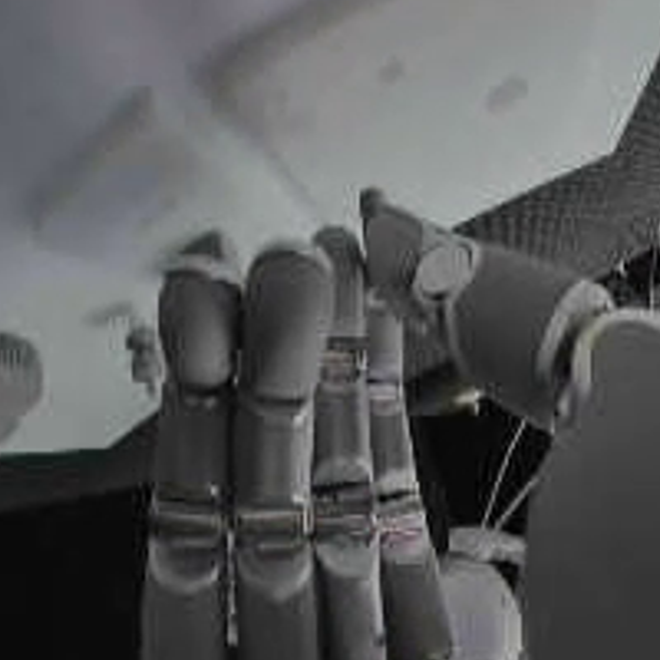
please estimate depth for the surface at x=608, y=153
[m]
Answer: Roughly 0.224 metres.
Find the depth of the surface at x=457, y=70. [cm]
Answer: Roughly 13.4 centimetres.
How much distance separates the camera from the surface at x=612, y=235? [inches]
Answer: Roughly 15.1 inches.
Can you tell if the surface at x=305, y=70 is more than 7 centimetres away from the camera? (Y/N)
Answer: Y.
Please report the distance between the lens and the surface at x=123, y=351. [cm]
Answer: Roughly 21.5 centimetres.
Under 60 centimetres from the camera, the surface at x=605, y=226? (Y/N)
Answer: Y.
